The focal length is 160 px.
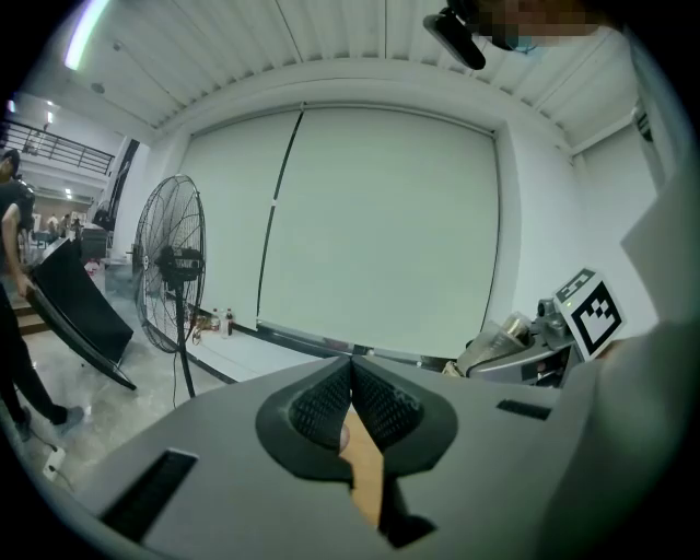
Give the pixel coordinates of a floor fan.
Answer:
(171,268)

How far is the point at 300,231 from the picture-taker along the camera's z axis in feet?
3.756

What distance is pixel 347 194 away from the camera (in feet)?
3.605

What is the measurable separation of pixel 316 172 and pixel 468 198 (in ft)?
3.808

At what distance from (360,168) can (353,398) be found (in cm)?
132.8

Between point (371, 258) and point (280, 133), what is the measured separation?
139.0cm

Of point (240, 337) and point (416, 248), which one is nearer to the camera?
point (416, 248)

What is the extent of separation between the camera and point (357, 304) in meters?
1.122

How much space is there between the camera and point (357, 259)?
1110 mm

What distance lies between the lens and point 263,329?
1376mm

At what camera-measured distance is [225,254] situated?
122.5cm

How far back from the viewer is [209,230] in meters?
1.238

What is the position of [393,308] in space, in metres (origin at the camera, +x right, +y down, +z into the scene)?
(0.299, 0.205, 1.098)

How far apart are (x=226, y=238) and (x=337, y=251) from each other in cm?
99.0

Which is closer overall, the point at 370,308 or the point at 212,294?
the point at 370,308

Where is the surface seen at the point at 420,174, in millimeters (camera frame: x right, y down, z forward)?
(519, -766, 1037)

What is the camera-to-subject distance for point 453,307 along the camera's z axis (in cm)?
105.4

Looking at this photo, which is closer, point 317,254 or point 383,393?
point 383,393
